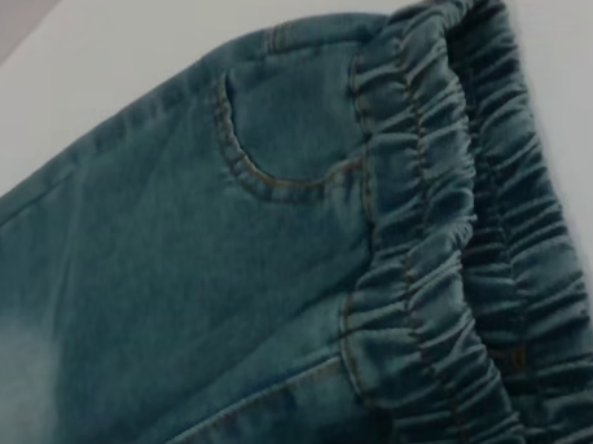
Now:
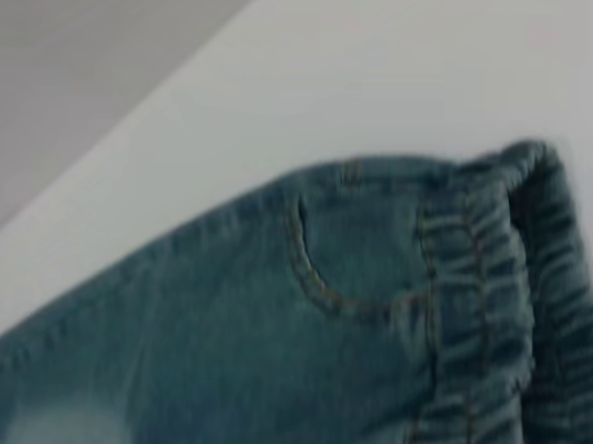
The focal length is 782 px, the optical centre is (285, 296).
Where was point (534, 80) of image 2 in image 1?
out of view
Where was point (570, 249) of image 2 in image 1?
[513, 95]
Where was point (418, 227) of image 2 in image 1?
[351, 85]
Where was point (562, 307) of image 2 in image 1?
[505, 159]
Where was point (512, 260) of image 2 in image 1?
[450, 107]
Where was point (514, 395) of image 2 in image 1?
[454, 251]
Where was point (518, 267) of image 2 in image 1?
[457, 114]
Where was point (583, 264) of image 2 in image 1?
[527, 110]
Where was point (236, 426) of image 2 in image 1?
[166, 328]
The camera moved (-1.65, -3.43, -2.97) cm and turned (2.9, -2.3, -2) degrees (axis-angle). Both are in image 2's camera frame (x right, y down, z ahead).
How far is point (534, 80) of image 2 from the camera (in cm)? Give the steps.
Same point in image 1: out of view, so can't triangulate
Depth by eye: about 33.0 cm
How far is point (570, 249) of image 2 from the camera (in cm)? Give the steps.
Same point in image 1: (513, 95)
Lens distortion: small
Without the rotation = (513, 95) rotated by (-2.9, 2.3, 2) degrees = (551, 143)
Shift in y = 143 - 249 = -106 px
Pixels from centre = 143 - 296 = -153 px
Depth = (focal length * move down - pixels from centre * move ahead) / shift = (782 * (-3.43) - (-153) * (-2.97)) / (-106) = (-2682.26 - 454.41) / (-106) = -3136.67 / (-106) = 29.6 cm
